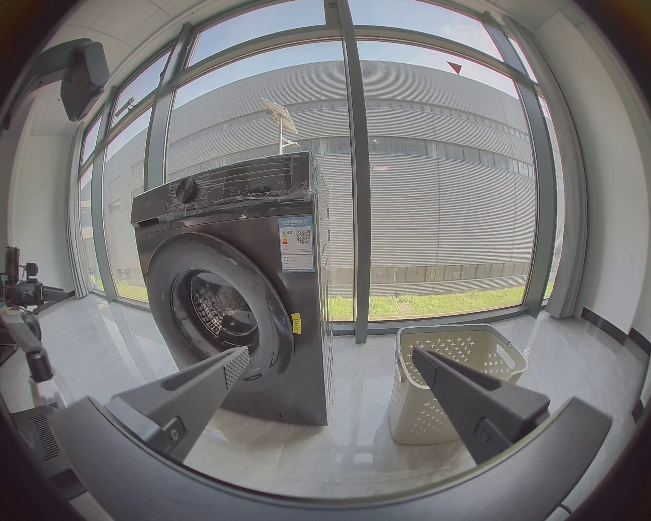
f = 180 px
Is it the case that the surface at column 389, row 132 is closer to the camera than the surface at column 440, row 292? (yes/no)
Yes
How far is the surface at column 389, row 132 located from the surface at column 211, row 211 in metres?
0.894
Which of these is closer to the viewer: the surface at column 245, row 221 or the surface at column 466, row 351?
surface at column 245, row 221
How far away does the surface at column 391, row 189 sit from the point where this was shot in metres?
0.837
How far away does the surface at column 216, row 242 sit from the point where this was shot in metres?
0.348
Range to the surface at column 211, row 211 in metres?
0.327
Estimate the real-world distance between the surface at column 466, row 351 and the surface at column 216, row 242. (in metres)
0.852
